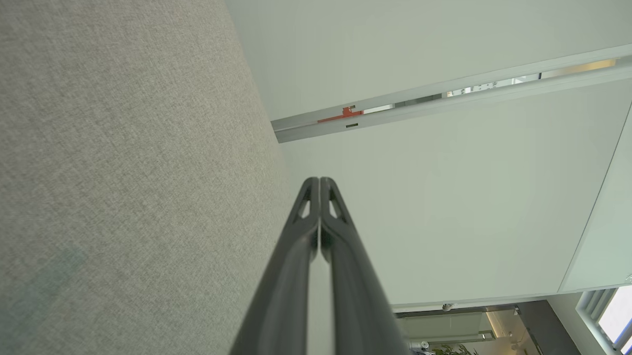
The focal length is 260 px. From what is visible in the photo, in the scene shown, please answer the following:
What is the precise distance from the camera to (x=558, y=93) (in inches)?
24.99

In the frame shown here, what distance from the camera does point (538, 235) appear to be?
889 millimetres

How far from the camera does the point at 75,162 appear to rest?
0.422 ft

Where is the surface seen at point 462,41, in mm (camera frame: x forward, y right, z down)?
(598, 351, -326)

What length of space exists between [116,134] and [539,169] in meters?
1.00

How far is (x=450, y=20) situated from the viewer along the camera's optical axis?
1.896ft

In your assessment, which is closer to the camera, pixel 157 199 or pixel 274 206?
pixel 157 199

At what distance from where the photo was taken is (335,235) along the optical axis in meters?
0.07

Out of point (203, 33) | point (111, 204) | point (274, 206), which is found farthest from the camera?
point (274, 206)

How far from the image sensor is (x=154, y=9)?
19.7 cm

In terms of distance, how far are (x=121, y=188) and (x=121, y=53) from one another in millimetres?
92

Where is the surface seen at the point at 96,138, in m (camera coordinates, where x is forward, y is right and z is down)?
(0.141, -0.128, -0.023)

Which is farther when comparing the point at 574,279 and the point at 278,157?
the point at 574,279

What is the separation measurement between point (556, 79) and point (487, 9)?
0.845ft

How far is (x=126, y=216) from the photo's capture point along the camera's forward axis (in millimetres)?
152

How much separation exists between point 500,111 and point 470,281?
729mm

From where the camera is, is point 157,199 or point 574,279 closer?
point 157,199

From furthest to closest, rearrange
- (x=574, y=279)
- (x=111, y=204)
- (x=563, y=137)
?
(x=574, y=279) → (x=563, y=137) → (x=111, y=204)

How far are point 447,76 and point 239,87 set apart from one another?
560 mm

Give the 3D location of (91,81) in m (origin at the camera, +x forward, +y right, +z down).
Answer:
(0.141, -0.133, -0.057)

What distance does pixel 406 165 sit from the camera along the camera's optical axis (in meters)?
0.79

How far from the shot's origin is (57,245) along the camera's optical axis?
11.7 centimetres

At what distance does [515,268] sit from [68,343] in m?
1.28
